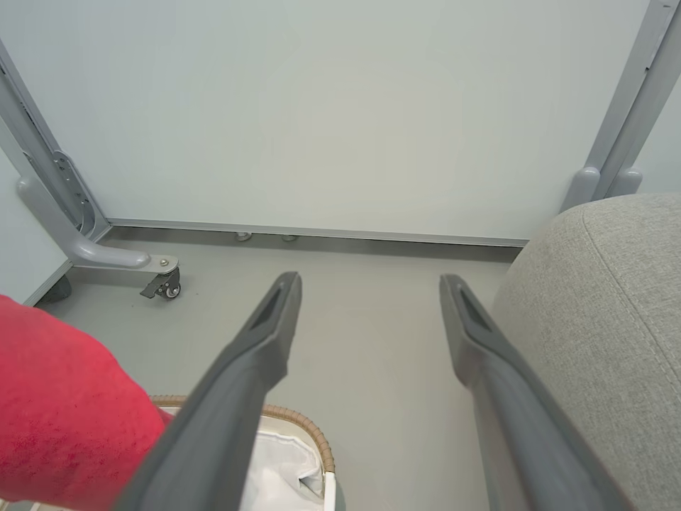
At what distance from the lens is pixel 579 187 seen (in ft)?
1.829

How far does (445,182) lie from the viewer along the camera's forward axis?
603 mm

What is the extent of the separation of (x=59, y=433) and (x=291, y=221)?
56.9cm

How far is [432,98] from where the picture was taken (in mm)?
513

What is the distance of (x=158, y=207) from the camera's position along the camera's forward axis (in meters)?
0.739

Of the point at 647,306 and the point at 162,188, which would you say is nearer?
the point at 647,306

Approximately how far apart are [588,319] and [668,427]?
87 millimetres

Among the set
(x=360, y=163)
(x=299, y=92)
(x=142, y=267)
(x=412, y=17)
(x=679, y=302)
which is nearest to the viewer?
(x=679, y=302)

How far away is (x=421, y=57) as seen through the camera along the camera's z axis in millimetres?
480

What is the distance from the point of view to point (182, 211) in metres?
0.737

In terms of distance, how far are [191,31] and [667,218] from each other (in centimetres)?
61.2

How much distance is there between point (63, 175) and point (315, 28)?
0.572m

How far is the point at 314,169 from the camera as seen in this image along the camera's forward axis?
625 millimetres

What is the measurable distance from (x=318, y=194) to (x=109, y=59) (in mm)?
391

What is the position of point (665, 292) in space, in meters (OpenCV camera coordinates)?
(0.221, 0.025, 0.221)

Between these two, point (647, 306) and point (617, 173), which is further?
point (617, 173)

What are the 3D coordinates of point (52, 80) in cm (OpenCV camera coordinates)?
(-48.4, -29.4, 58.1)

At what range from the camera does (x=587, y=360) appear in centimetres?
23.9

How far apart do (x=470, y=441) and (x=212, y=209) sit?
61.8 centimetres

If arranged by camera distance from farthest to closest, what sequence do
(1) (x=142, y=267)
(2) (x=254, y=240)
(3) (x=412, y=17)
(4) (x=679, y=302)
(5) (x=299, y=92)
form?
(2) (x=254, y=240), (1) (x=142, y=267), (5) (x=299, y=92), (3) (x=412, y=17), (4) (x=679, y=302)

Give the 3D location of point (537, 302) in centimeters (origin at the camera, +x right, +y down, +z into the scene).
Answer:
(18.1, 4.4, 31.0)

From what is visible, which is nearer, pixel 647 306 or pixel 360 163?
pixel 647 306

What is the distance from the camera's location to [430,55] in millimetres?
475
